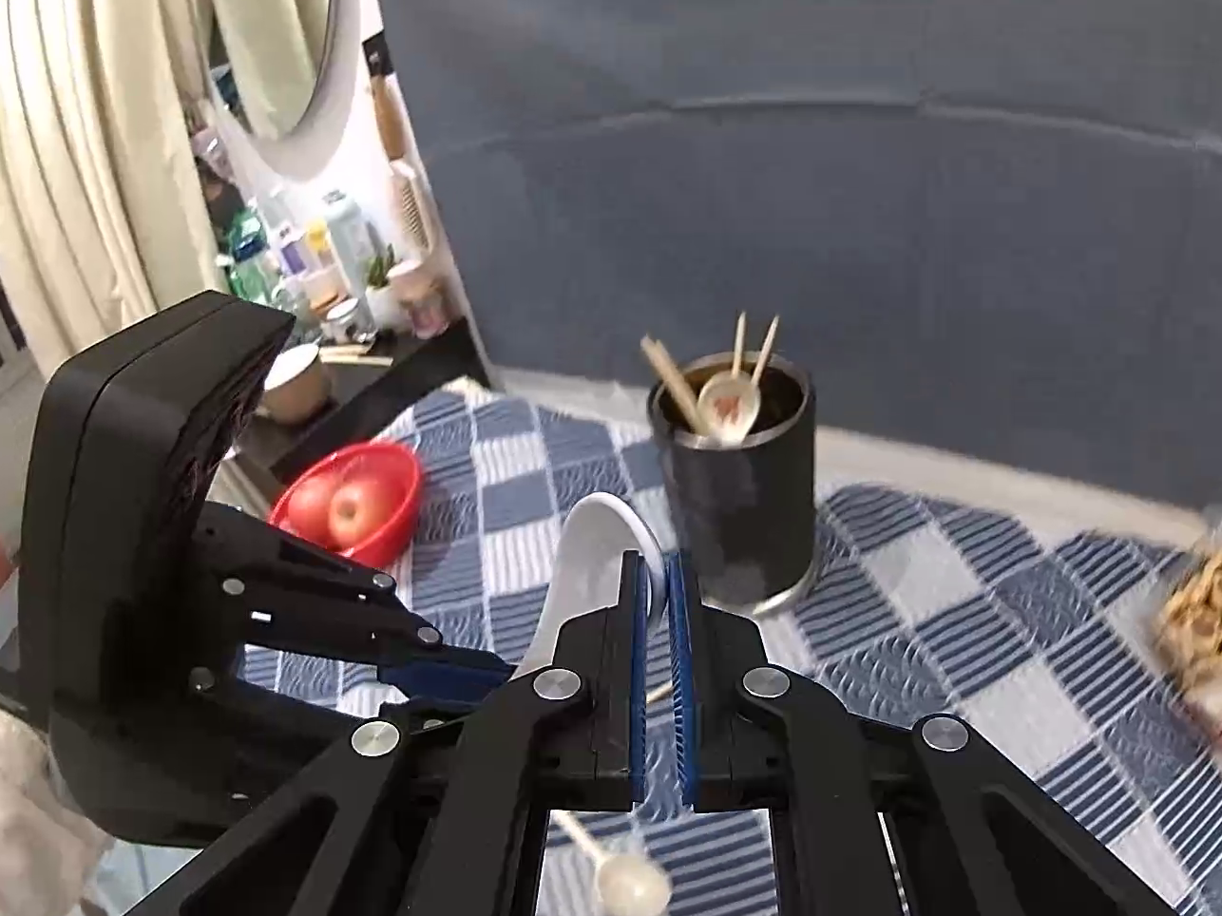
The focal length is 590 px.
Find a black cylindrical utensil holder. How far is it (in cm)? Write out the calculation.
Pixel: (743, 505)
Edge pixels: (670, 506), (813, 475)
Size in the image = sqrt((813 - 670)**2 + (506 - 475)**2) = 146 px
Actual size ~ 9.4 cm
Distance = focal length * actual size / size in the image = 590 * 9.4 / 146 = 38.0 cm
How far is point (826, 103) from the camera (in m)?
0.368
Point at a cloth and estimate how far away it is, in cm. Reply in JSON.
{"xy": [986, 617], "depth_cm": 35.7}
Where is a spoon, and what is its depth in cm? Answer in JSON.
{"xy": [633, 887], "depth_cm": 25.6}
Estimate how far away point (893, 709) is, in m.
0.323
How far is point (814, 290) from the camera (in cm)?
47.1
